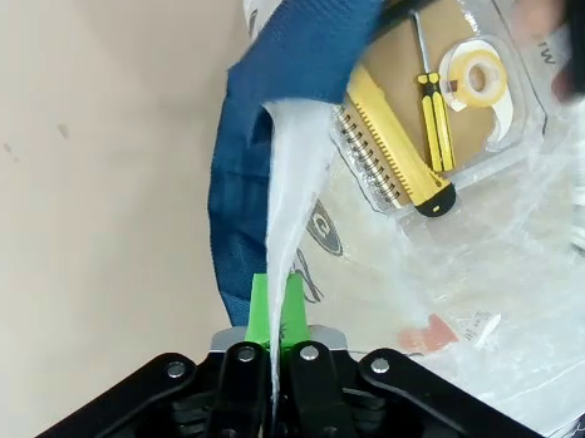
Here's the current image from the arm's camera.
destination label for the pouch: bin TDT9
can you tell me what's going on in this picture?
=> a gripper with green tips is holding the edge of a blue and white bag or pouch, next to clear plastic with a spiral notebook, a yellow cutter, a screwdriver and a roll of tape.
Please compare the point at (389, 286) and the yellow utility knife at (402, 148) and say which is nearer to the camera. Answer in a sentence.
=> Between the point at (389, 286) and the yellow utility knife at (402, 148), the one more in the foreground is the yellow utility knife at (402, 148).
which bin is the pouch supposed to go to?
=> bin TDT9
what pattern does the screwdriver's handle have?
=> the handle has yellow and black stripes running along it.
